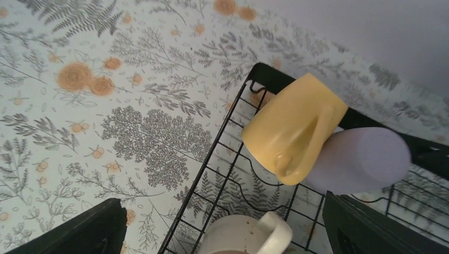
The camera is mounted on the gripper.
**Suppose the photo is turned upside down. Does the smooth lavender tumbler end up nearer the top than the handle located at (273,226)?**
No.

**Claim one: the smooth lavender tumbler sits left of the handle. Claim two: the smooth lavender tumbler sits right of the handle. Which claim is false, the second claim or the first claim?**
The first claim.

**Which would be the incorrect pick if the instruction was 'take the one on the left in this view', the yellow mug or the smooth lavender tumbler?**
The smooth lavender tumbler.

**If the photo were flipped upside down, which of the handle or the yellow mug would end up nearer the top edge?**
The handle.

